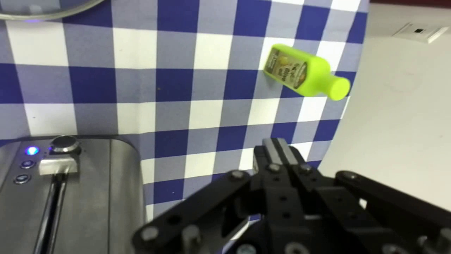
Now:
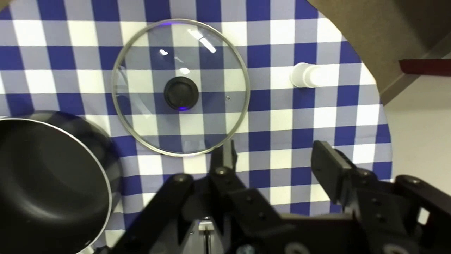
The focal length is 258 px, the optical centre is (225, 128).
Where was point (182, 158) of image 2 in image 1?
[5, 23]
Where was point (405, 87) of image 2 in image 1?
hidden
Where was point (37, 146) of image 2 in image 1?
out of view
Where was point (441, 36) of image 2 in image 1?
out of view
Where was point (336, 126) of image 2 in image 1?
[304, 5]
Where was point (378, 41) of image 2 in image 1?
out of view
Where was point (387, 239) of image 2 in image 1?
on the gripper
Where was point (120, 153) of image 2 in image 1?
out of view
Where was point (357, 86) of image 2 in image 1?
out of view
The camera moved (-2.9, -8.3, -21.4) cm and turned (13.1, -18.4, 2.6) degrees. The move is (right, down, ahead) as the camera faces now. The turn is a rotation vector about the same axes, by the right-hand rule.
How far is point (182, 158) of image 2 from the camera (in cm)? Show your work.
Match in image 1: (5, 23)
Lens distortion: small
Corrected for the turn = (5, 23) rotated by (-13.1, 18.4, -2.6) degrees = (125, 105)
Disparity in x = 125 − 182 = -57 px
Pixels from centre = 125 − 225 = -100 px
Depth = (focal length × move right − pixels from centre × move ahead) / disparity = (258 × (-2.9) − (-100) × (-21.4)) / (-57) = (-748.2 − 2140) / (-57) = -2888.2 / (-57) = 50.7 cm
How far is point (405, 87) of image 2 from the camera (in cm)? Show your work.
Match in image 1: hidden, so can't triangulate
Depth by eye ≈ 119.2 cm
